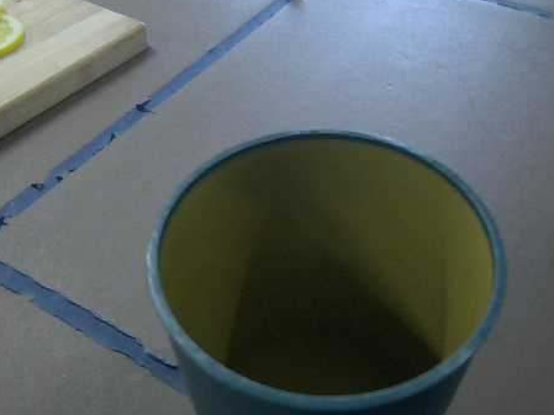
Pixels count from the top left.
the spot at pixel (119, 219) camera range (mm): 271
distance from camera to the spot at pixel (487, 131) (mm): 331
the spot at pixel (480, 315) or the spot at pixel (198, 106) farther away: spot at pixel (198, 106)
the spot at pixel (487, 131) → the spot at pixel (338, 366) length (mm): 188
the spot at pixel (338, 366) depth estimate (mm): 209
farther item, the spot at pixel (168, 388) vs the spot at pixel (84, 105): spot at pixel (84, 105)
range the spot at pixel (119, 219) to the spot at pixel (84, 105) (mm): 97
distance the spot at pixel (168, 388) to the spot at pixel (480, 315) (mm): 125
